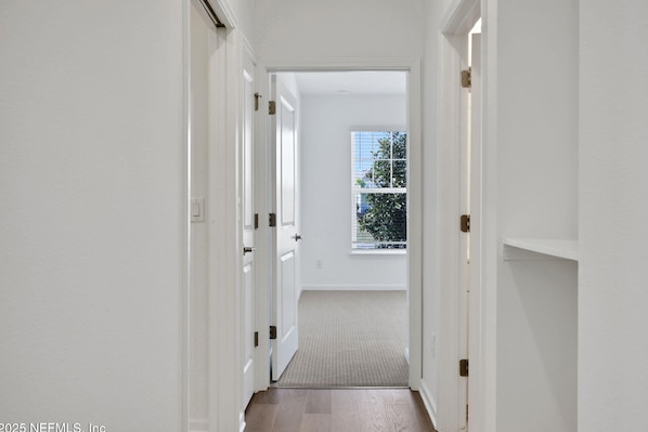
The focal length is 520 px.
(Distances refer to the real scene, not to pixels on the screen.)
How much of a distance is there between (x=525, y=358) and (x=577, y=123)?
2.42 ft

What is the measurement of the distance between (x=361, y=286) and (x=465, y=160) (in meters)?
4.70

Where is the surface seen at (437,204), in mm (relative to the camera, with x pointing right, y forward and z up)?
(597, 2723, 63)

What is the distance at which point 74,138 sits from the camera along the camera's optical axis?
1152 millimetres

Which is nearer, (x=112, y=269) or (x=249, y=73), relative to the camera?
(x=112, y=269)

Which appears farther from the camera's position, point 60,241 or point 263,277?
point 263,277

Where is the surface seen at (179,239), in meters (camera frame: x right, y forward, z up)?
(-0.46, 1.65, -0.08)

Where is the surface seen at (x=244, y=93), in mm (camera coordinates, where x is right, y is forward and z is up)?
(-425, 2780, 654)

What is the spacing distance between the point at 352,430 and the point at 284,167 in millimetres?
1803

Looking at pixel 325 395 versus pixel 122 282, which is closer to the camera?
pixel 122 282

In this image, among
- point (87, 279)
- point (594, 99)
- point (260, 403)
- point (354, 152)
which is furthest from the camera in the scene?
point (354, 152)

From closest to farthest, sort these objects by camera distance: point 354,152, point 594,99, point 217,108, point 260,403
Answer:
point 594,99 < point 217,108 < point 260,403 < point 354,152

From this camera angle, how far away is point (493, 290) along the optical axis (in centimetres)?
163

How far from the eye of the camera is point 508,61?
1.59 meters

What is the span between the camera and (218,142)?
8.36 feet

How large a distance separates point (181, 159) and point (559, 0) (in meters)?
1.27

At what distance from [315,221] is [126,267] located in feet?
19.1

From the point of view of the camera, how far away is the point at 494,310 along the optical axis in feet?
5.27

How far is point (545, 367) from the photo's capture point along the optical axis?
157 centimetres

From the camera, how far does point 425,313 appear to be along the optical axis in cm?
310

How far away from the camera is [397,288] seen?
23.3 ft

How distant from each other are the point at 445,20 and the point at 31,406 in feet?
7.53

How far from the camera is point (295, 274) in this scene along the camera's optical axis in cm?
407
